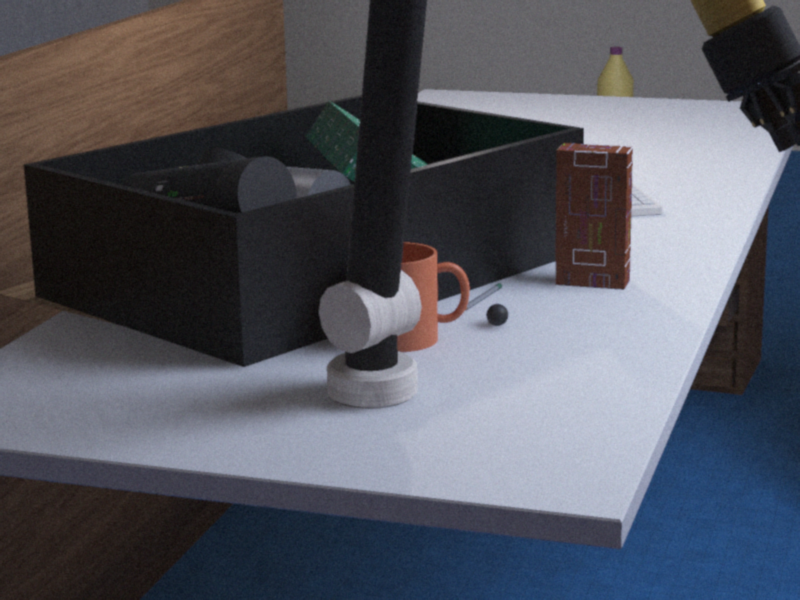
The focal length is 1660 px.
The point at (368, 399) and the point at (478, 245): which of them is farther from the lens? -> The point at (478, 245)
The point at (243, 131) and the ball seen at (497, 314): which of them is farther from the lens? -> The point at (243, 131)
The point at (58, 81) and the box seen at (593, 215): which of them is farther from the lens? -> The point at (58, 81)
